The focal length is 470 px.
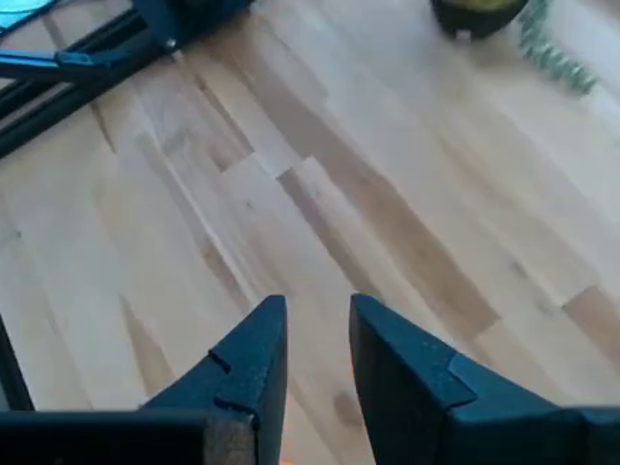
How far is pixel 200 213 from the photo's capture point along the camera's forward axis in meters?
0.475

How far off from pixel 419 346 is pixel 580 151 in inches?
17.65

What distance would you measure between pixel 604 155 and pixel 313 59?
0.303 meters

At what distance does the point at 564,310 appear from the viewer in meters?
0.405

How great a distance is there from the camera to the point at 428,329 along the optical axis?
41.2cm

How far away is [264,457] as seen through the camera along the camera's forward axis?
0.068 m

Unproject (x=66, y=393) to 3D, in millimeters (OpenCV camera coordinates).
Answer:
(-232, 154, 428)

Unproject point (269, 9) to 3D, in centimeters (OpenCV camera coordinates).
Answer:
(-5.0, -26.6, 55.5)

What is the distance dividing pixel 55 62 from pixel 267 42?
23.3 centimetres

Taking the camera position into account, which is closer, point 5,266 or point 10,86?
point 5,266

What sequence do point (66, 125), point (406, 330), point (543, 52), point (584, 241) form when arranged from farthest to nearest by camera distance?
point (66, 125) → point (543, 52) → point (584, 241) → point (406, 330)

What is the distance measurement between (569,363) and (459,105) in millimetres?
258

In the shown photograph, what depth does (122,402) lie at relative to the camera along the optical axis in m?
0.419

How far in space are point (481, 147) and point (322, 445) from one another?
1.024 ft

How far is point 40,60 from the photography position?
0.471 meters

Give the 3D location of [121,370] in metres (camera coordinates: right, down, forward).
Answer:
(-0.179, 0.131, 0.429)

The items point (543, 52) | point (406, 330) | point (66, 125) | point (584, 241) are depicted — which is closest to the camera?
point (406, 330)

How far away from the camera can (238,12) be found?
55.8cm

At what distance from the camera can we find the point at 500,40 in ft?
1.642

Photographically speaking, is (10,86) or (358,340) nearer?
(358,340)

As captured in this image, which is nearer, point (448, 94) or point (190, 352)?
point (190, 352)

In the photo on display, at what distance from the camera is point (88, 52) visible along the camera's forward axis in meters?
0.554

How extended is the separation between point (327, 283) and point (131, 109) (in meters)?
0.308
